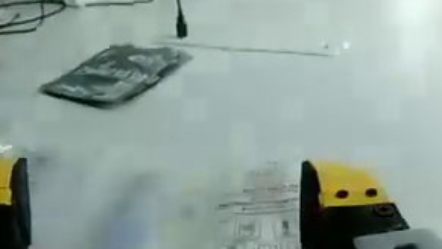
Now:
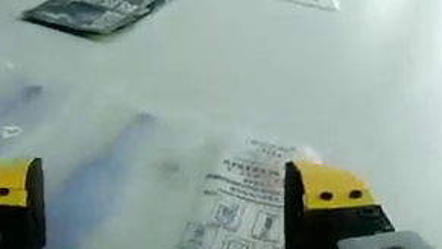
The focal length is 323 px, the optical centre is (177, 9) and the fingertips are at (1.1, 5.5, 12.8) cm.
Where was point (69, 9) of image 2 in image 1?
[83, 82]
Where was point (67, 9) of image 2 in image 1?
[82, 82]
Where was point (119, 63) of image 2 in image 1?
[132, 127]
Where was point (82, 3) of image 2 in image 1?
[96, 76]
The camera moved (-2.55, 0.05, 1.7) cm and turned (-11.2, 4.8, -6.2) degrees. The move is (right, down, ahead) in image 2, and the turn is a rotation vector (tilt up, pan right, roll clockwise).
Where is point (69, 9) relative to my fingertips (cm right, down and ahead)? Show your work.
In image 1: (83, 82)
Lens distortion: small
Without the rotation = (83, 82) rotated by (11.2, -4.8, 6.2) degrees = (51, 7)
Disparity in x = 51 - 69 = -18 px
Pixels from centre = 51 - 177 = -126 px
Depth = (focal length * move right - pixels from centre * move ahead) / disparity = (323 * (-2.55) - (-126) * 1.7) / (-18) = (-823.65 - (-214.2)) / (-18) = -609.45 / (-18) = 33.9 cm
Right of the camera: about -11.9 cm
Down from the camera: about 0.0 cm
From the fingertips = (right, down, depth) - fingertips = (-11.9, 0.0, 33.9) - (1.1, 5.5, 12.8) = (-13.0, -5.5, 21.1) cm
Between the fingers? no
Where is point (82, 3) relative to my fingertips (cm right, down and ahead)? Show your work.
In image 1: (96, 76)
Lens distortion: too large to triangulate
Depth by eye: about 36.1 cm
Right of the camera: about -10.9 cm
Down from the camera: about -0.7 cm
From the fingertips = (right, down, depth) - fingertips = (-10.9, -0.7, 36.1) - (1.1, 5.5, 12.8) = (-12.0, -6.2, 23.3) cm
Between the fingers? no
